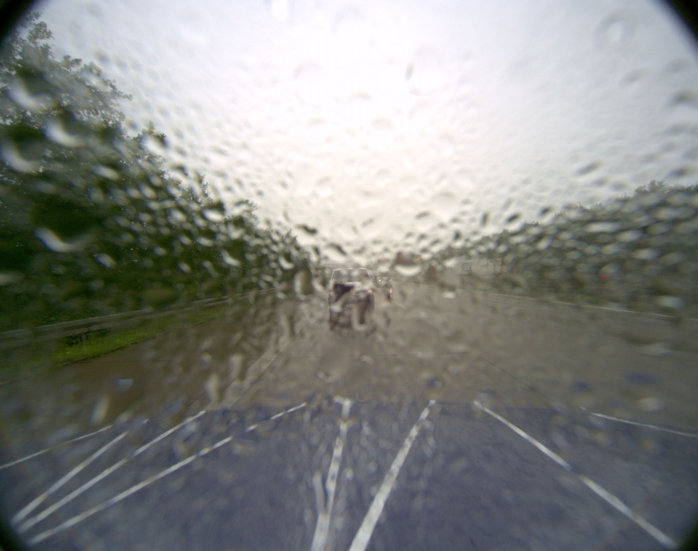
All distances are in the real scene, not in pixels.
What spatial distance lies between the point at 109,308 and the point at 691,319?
20386mm

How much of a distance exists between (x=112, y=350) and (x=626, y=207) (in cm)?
5260

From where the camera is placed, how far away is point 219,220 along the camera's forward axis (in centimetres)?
1815

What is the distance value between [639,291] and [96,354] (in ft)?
59.7

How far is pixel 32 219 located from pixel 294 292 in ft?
53.4

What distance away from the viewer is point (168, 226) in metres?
12.8

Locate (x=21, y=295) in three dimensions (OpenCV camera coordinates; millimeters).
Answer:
(-9547, 493, 7122)

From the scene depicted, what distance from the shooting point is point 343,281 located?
11.4m

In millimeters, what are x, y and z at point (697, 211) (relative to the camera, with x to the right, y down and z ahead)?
(38839, -7493, 27441)

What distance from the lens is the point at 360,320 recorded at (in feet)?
29.8

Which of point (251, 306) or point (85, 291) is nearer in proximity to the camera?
point (85, 291)

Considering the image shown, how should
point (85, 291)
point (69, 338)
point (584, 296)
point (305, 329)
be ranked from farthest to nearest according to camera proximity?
point (584, 296) → point (85, 291) → point (305, 329) → point (69, 338)

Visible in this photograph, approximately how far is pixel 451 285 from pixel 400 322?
67.2ft

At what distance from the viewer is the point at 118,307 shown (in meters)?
10.1

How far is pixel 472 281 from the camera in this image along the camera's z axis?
78.8 feet

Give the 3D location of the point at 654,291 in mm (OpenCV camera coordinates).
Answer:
(11670, 513, 9413)

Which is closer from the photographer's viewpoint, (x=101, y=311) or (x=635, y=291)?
(x=101, y=311)

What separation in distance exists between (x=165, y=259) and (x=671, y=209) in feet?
168

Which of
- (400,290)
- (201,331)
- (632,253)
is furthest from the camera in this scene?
(632,253)

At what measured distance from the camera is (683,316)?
792 centimetres

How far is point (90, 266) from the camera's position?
9145 mm

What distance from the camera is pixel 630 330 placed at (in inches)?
257

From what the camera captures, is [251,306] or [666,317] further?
[251,306]
